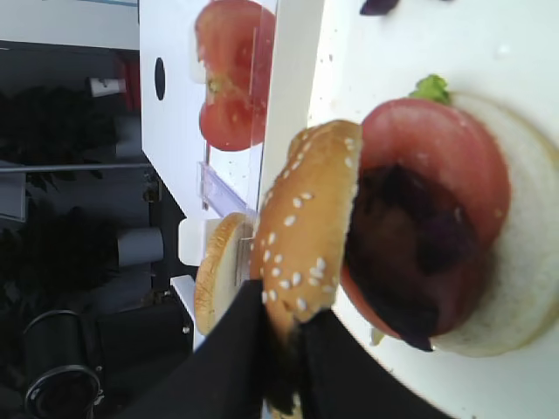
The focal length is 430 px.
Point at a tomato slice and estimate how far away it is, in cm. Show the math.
Location: (236, 30)
Opposite edges: (207, 75), (270, 75)
Size in the image = 270 - 207 = 63 px
Real size: about 3.9 cm
Distance = focal length * real size / size in the image = 430 * 3.9 / 63 = 26.6 cm
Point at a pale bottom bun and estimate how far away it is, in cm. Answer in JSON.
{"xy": [216, 290], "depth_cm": 26.4}
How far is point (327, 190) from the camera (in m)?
0.094
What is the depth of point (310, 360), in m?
0.080
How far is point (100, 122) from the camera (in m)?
3.073
